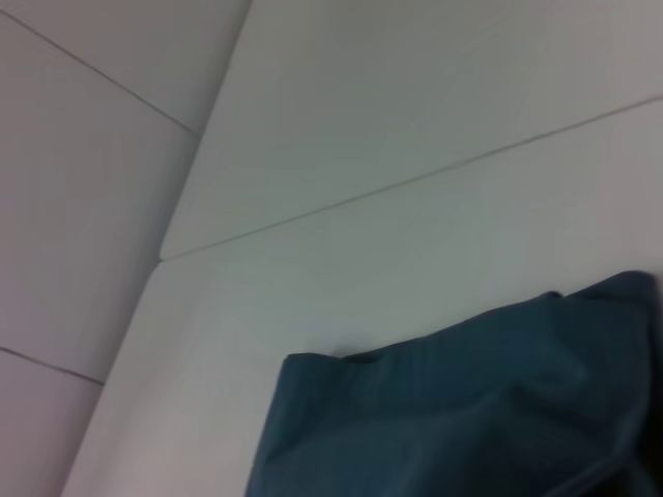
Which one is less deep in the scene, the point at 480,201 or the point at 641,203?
point at 641,203
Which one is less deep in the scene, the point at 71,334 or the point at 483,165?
point at 483,165
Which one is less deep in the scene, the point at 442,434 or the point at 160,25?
point at 442,434
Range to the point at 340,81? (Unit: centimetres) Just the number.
66.2
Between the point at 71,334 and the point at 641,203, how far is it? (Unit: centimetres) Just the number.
71.8
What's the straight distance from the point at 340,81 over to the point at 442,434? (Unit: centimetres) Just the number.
45.5
